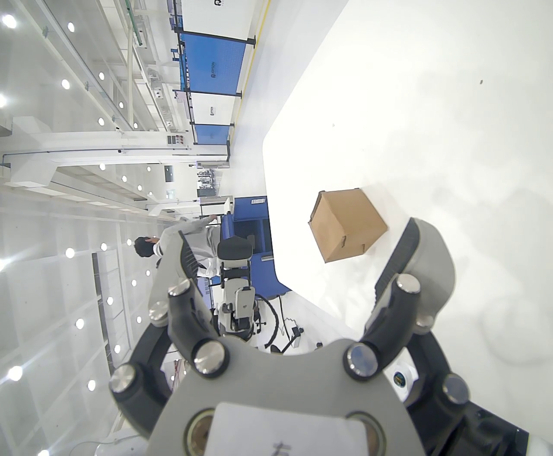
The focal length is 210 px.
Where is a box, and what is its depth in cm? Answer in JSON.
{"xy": [344, 222], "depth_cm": 30.9}
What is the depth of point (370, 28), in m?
0.314
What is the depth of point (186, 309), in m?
0.075
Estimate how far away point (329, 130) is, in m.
0.441
